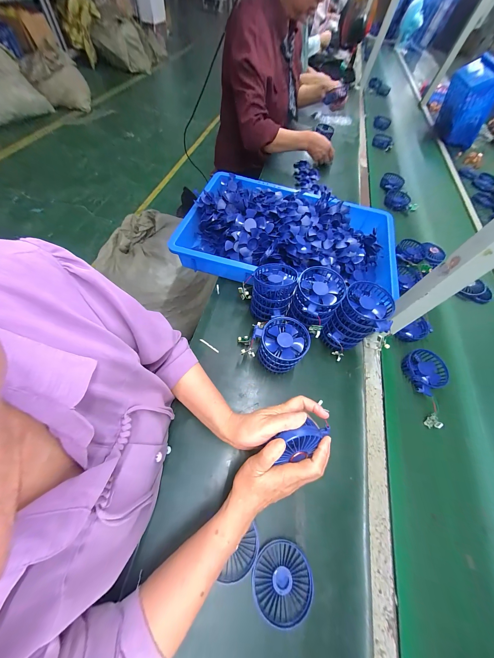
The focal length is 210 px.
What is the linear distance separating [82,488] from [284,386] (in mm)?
361

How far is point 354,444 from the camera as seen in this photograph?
0.409m

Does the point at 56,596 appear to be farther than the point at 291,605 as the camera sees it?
No

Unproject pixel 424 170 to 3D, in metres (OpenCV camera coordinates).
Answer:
(0.866, -0.777, 1.037)

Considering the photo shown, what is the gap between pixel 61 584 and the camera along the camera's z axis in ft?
0.584

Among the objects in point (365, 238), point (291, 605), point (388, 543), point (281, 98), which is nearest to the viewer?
point (291, 605)

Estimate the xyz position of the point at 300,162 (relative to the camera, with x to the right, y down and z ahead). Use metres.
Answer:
(0.217, -0.678, 0.860)

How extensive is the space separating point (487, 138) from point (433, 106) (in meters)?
0.409

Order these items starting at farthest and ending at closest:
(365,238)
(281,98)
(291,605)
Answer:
1. (281,98)
2. (365,238)
3. (291,605)

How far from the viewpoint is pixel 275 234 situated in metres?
0.521

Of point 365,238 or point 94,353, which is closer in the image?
point 94,353

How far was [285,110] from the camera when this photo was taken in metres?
0.843

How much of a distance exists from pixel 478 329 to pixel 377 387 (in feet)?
1.361

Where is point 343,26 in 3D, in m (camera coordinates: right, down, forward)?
(0.680, -2.135, 1.495)

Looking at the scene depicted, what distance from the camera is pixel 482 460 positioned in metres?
0.421

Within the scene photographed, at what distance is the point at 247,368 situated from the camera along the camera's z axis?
1.557ft

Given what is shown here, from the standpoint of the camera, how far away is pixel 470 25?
1.173 meters

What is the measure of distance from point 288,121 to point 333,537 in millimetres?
1323

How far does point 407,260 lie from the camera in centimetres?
63.2

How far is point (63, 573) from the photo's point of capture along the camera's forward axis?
0.180 m

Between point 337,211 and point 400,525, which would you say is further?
point 337,211

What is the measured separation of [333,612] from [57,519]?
1.337 ft

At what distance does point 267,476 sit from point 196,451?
0.170 metres
